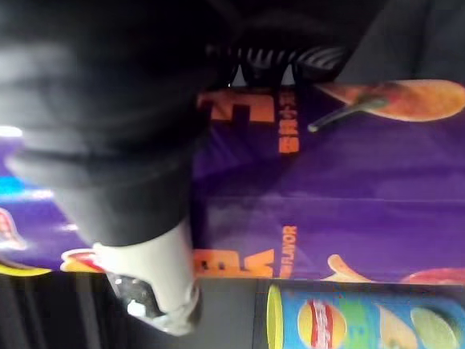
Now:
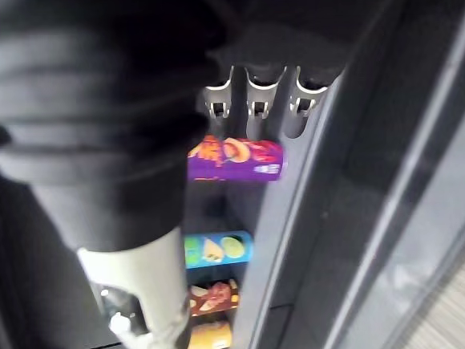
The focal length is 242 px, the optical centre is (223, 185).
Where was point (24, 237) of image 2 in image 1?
hidden
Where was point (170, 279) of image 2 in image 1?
on the gripper
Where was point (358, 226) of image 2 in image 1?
out of view
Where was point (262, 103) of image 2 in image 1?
moved
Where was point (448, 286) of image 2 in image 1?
out of view
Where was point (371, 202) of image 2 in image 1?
out of view
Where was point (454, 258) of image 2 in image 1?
out of view
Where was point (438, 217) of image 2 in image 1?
out of view
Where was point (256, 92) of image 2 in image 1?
moved
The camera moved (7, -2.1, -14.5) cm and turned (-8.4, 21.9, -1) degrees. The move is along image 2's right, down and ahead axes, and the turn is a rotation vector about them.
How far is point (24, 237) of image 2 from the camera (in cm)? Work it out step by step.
Match in image 1: hidden, so can't triangulate
Estimated depth ≈ 51.6 cm
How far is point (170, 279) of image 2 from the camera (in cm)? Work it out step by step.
Match in image 1: it moves with the camera, so can't triangulate
Estimated depth ≈ 8.1 cm
